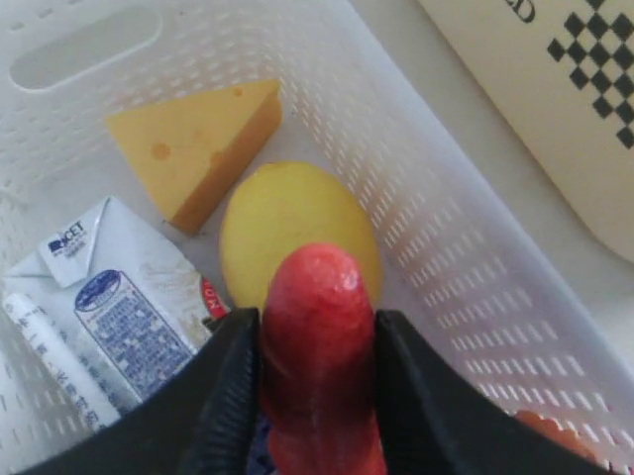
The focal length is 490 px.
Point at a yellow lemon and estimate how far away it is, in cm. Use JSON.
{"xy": [297, 233], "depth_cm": 15.5}
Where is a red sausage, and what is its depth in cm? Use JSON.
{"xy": [319, 345], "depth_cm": 9.5}
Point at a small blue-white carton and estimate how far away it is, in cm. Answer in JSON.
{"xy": [109, 306], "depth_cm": 14.9}
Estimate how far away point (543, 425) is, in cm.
13.4
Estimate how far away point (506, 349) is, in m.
0.150
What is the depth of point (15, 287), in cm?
15.2
